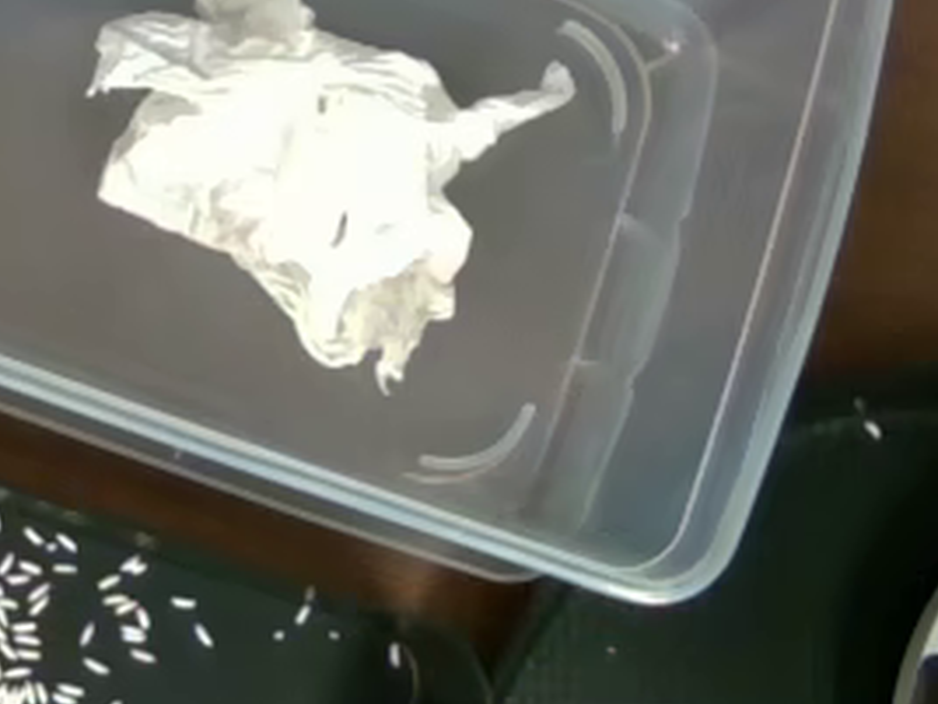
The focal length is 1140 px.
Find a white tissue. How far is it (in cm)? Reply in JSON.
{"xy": [299, 141], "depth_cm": 29.7}
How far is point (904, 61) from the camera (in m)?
0.392
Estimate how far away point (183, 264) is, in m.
0.333
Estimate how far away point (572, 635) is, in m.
0.342
